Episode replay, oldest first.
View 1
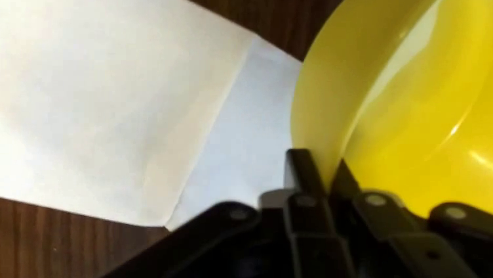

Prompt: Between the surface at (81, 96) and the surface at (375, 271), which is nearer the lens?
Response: surface at (375, 271)

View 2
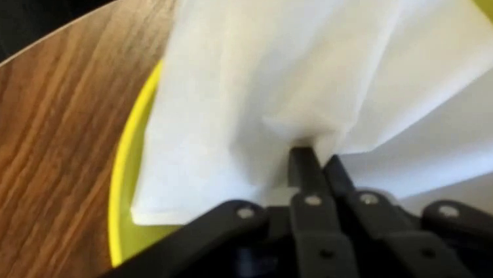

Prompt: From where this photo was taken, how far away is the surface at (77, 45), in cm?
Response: 20.0

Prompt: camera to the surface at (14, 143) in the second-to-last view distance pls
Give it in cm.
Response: 22.2

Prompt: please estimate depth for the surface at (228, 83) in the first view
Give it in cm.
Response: 25.4

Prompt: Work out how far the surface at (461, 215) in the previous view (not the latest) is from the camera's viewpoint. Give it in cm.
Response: 12.1

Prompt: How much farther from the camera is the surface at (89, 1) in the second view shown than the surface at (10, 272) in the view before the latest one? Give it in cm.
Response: 92.2

